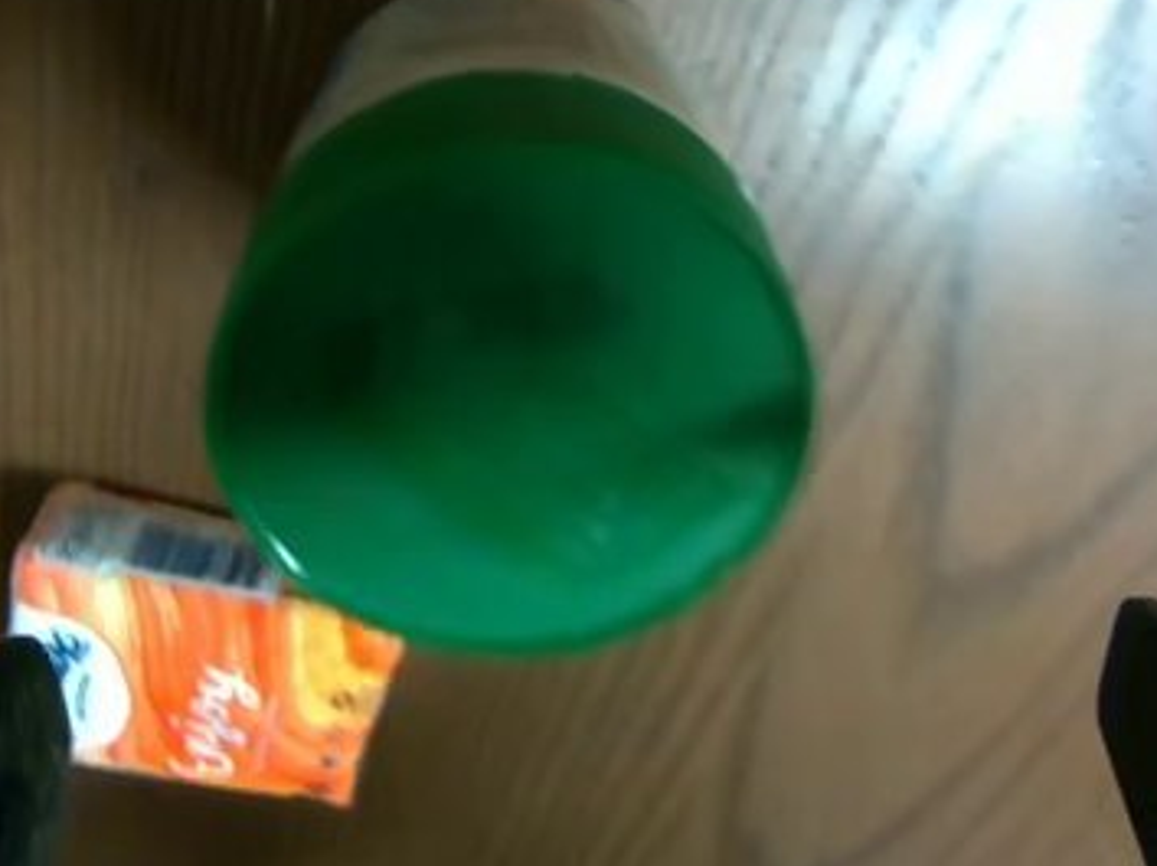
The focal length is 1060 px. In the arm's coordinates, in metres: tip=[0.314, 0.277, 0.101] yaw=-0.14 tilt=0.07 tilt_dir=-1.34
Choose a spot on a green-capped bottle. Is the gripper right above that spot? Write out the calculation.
Green-capped bottle: at (504, 380)
Going straight down, the gripper lands at: (556, 558)
Error right in the picture ≈ -0.005 m
Error up in the picture ≈ 0.022 m
Picture right, in the arm's axes = (cos(yaw), sin(yaw)) = (cos(-0.14), sin(-0.14)) = (0.990, -0.140)
Picture up, in the arm's axes = (-sin(yaw), cos(yaw)) = (0.140, 0.990)
Move = error right × picture right + error up × picture up = -0.005 × (0.990, -0.140) + 0.022 × (0.140, 0.990) = (-0.002, 0.022) m
Goal = tip + move = (0.314, 0.277) + (-0.002, 0.022) = (0.312, 0.299) m
Distance to move = √((-0.002)² + 0.022²) = 0.022 m
Lined up (within 0.02 m)? 0.022 ≥ 0.02, so no
